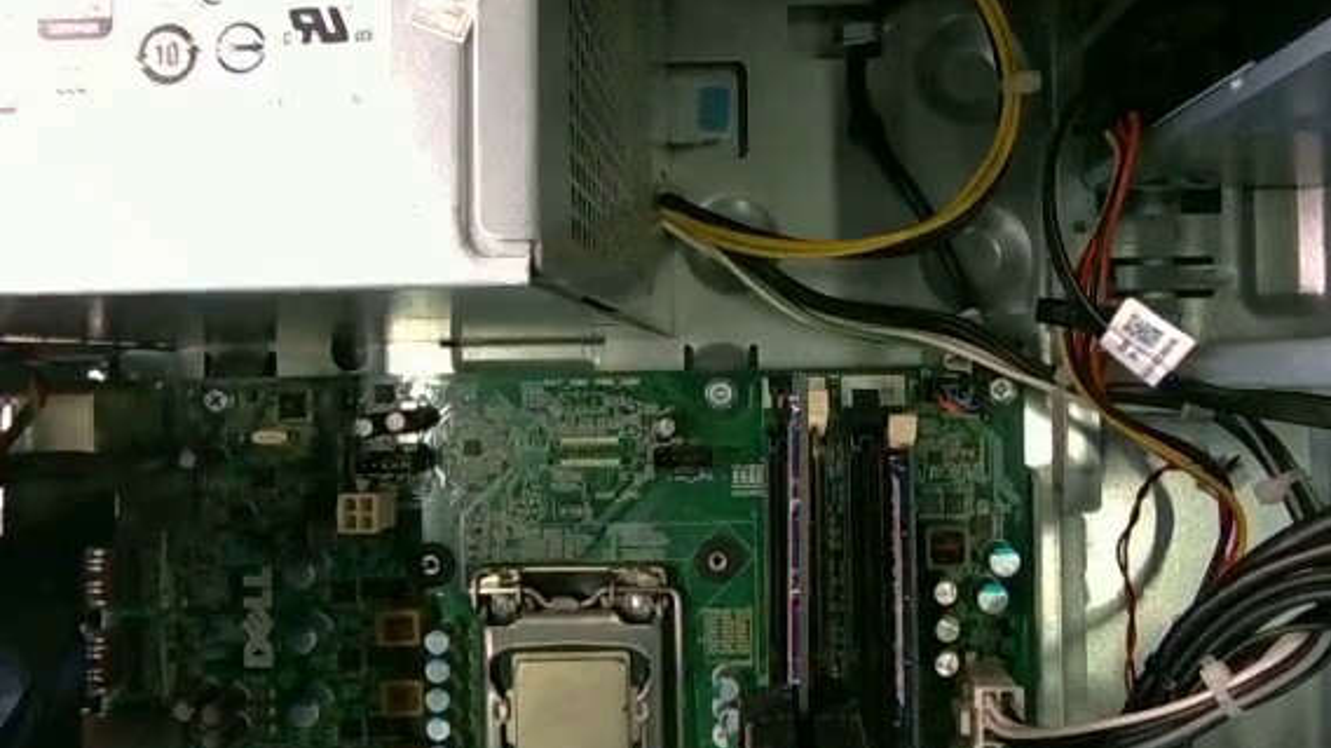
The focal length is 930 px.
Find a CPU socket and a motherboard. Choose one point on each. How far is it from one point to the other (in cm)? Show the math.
CPU socket: at (579, 638), depth ≈ 23.5 cm
Motherboard: at (413, 608), depth ≈ 23.6 cm
Difference across the image ≈ 4.3 cm
Depth difference = 23.6 - 23.5 = 0.1 cm
Straight-line distance = √(difference across the image² + depth difference²) = √(4.3² + 0.1²) = 4.3 cm
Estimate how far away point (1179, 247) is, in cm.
24.6
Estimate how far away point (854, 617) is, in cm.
23.3
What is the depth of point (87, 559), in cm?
19.6
